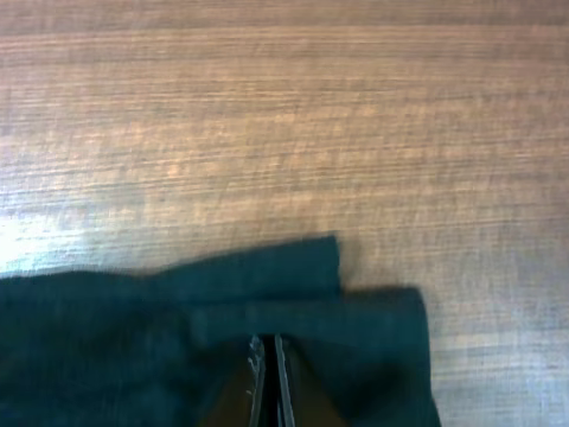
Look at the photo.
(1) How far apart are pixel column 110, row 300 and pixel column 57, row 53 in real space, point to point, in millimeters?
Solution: 89 mm.
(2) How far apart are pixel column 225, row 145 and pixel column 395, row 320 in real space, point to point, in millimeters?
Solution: 73 mm.
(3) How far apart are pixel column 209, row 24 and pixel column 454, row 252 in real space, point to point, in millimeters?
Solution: 111 mm.
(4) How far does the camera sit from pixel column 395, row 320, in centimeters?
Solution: 10.7 cm.
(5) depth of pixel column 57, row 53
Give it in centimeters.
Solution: 13.2 cm.
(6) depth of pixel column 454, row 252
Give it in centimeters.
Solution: 11.5 cm.
